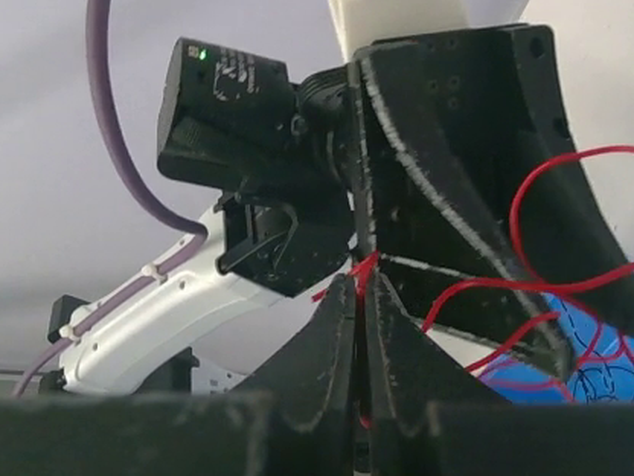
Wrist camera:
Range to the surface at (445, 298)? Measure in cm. 21.6
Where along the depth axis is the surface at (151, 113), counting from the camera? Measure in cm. 73.6
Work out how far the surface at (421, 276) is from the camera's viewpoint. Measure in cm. 22.6
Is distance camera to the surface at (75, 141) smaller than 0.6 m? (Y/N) N
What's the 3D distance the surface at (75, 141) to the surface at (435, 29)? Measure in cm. 59.7
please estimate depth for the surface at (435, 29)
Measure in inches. 9.4
